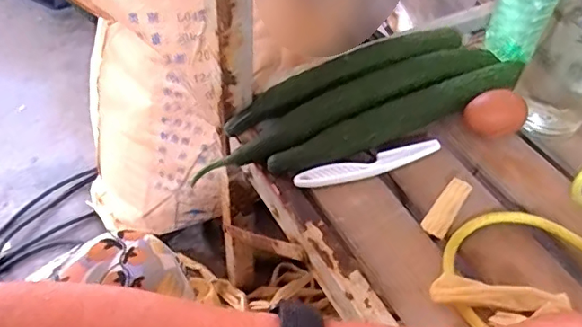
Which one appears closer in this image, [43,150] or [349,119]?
[349,119]

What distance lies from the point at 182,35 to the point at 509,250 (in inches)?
14.75

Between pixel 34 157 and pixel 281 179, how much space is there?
61.3cm

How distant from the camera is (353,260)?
40.4 centimetres

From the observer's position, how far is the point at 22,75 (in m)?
1.02

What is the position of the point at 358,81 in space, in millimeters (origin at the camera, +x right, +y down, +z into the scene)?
(62, -75, 483)

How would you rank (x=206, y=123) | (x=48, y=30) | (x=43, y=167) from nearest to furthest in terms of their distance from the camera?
(x=206, y=123)
(x=43, y=167)
(x=48, y=30)

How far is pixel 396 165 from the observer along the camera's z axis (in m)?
0.46

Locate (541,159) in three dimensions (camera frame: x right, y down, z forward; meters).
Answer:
(0.225, -0.004, 0.477)

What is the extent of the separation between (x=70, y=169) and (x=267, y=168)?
1.784ft

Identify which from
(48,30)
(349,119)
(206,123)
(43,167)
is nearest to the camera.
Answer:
(349,119)

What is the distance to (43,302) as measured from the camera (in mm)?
228

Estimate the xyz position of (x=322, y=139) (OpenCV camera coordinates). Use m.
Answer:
(0.027, -0.020, 0.454)

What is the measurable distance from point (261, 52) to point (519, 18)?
0.880 feet

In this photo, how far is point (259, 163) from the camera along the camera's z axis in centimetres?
45.8

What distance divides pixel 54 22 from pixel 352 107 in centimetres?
88.5

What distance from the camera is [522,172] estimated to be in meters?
0.47

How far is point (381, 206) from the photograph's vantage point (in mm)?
440

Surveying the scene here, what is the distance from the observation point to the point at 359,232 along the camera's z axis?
42.2cm

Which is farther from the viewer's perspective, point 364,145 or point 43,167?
point 43,167

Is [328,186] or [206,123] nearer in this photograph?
[328,186]

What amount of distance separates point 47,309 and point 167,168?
1.591 feet

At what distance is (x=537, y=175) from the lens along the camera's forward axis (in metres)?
0.47
